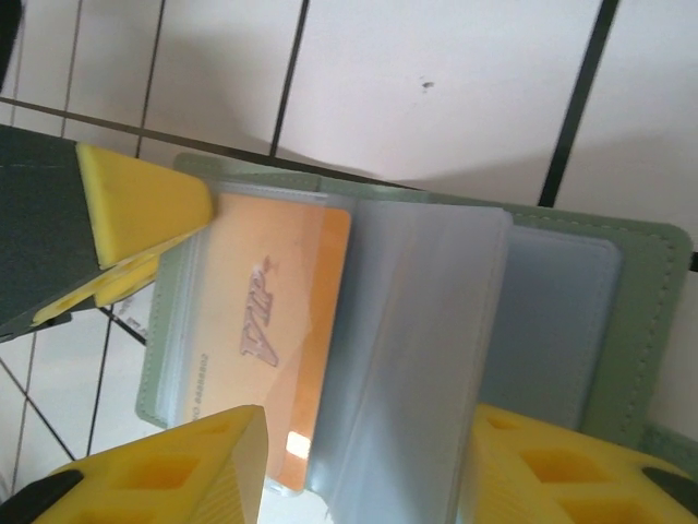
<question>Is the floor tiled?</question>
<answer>Yes, the floor has white tiles with dark lines between them.</answer>
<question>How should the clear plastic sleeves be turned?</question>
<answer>Turn them gently by their edges so the thin plastic doesn't crease or tear.</answer>
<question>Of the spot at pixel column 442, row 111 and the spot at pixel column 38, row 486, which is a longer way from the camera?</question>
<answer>spot at pixel column 442, row 111</answer>
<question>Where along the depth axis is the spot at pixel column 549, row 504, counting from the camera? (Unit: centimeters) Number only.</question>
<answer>5.5</answer>
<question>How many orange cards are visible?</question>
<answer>There is one orange card visible.</answer>
